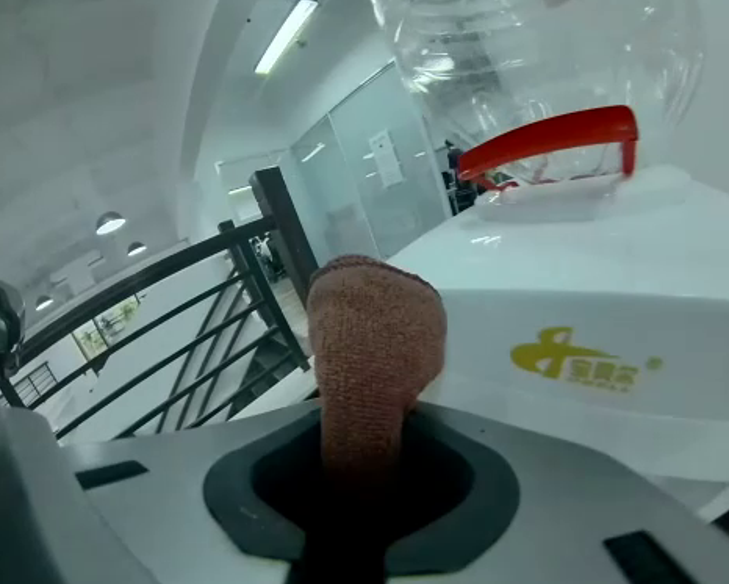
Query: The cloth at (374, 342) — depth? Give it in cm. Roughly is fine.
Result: Somewhere near 8 cm.
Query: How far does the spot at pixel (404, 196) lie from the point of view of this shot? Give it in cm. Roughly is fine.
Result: Somewhere near 273 cm.
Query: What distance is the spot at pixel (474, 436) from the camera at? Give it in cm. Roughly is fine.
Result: Around 7 cm.
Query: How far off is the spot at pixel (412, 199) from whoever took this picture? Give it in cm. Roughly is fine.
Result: The depth is 268 cm.
